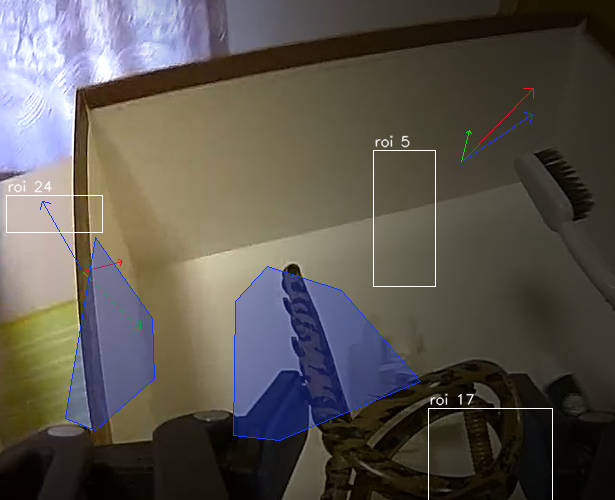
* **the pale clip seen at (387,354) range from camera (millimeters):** 310
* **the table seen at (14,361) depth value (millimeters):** 314
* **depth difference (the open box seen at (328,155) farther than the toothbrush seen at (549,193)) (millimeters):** 116
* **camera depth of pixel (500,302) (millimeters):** 328
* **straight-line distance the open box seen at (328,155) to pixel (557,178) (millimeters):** 137
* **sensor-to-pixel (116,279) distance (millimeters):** 267
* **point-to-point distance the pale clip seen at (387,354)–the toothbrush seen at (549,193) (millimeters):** 130
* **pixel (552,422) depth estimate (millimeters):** 107
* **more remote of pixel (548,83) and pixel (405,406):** pixel (548,83)
